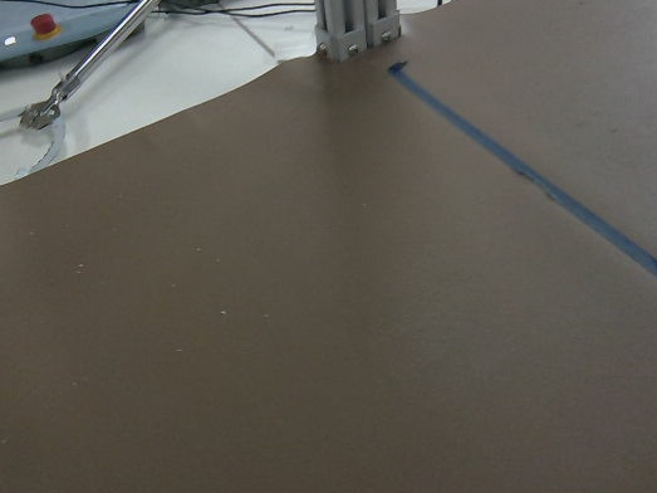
Identify whichever of pixel (245, 473) and pixel (331, 338) lies farther from the camera. Reply in plain English. Pixel (331, 338) is further away.
What's the depth of pixel (18, 200) in this frame? Reply in plain English. Depth: 16.7 inches.
Along the camera's depth axis, how much farther is pixel (436, 198) than pixel (49, 386)? Reply in plain English. Pixel (436, 198) is farther by 2.5 inches.
